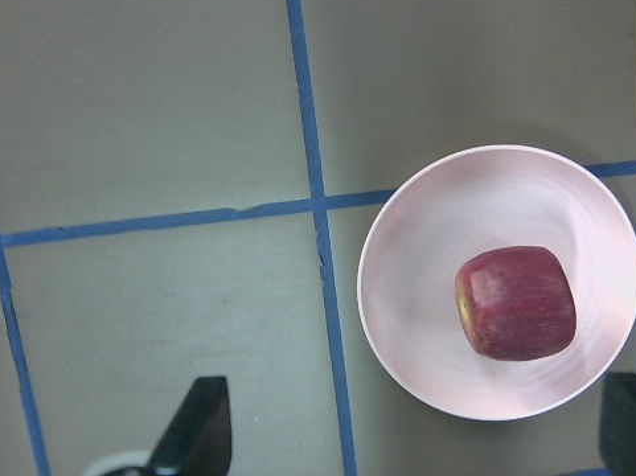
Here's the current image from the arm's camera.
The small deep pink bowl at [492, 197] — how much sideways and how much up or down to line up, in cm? 6.9 to the right; 1.2 up
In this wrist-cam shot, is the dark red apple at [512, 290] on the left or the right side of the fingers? right
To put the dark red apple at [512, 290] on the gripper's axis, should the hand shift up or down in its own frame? down
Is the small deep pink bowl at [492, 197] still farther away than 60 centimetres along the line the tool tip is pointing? No.
